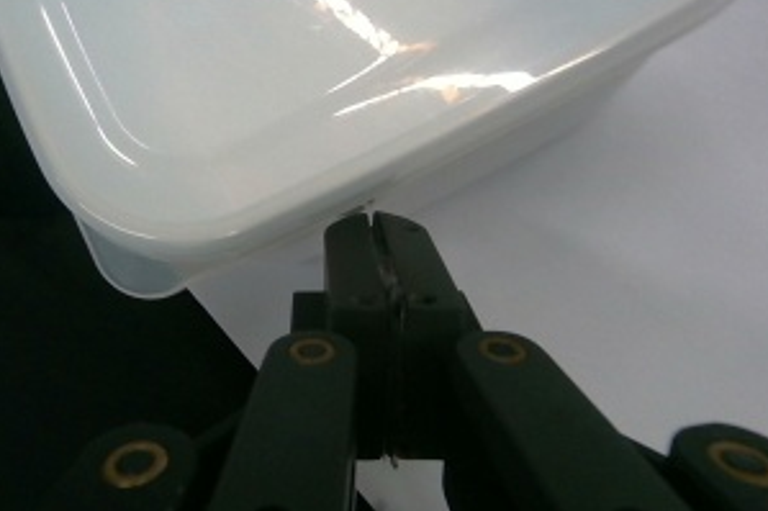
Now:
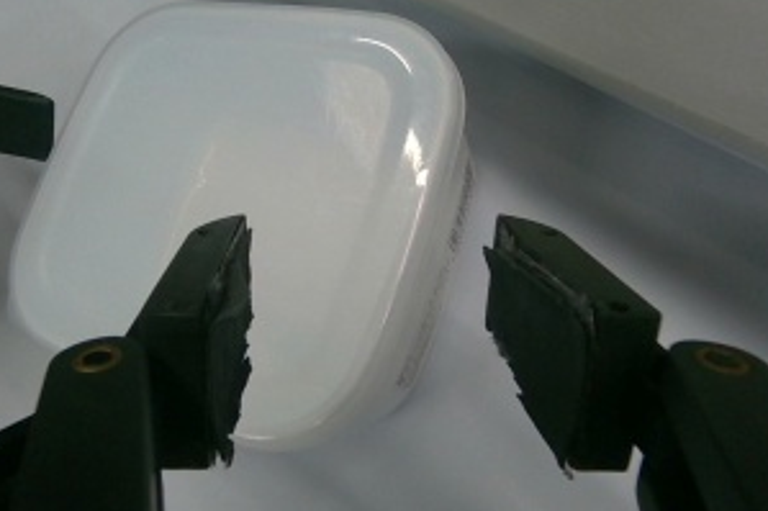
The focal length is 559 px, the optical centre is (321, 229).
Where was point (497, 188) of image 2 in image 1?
out of view
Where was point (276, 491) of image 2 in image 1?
out of view
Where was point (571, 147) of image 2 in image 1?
out of view
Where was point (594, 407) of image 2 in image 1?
on the gripper
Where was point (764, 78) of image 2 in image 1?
out of view
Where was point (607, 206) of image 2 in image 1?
out of view
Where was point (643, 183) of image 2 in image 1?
out of view
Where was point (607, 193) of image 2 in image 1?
out of view
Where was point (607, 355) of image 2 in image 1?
on the gripper
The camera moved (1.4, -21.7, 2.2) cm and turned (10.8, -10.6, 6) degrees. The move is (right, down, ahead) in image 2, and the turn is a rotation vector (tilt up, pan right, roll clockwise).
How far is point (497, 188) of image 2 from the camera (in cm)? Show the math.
Same point in image 1: out of view, so can't triangulate
Depth by eye ≈ 18.7 cm
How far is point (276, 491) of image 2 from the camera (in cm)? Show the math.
Same point in image 1: out of view, so can't triangulate
Depth by eye ≈ 18.6 cm
